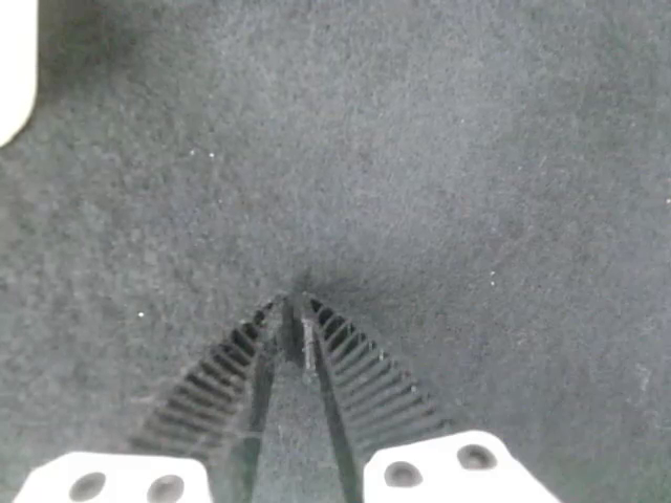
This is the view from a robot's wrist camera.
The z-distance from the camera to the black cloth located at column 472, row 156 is 13 cm.
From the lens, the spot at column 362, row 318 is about 13 cm away.
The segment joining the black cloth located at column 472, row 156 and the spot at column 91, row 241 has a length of 10 cm.
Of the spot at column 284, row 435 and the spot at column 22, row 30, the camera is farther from the spot at column 284, row 435.
